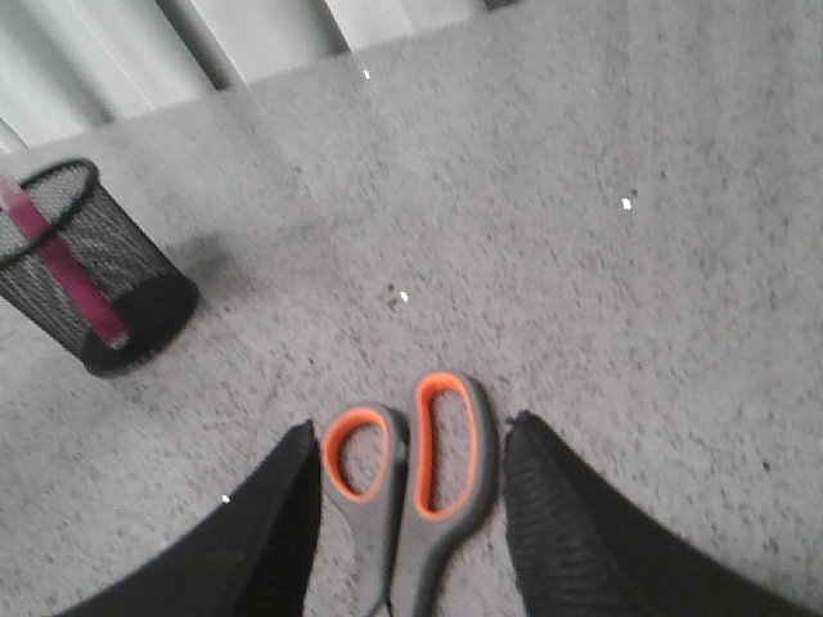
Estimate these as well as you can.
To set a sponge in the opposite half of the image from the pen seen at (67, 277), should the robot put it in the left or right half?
right
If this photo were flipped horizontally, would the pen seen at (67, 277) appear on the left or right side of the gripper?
right
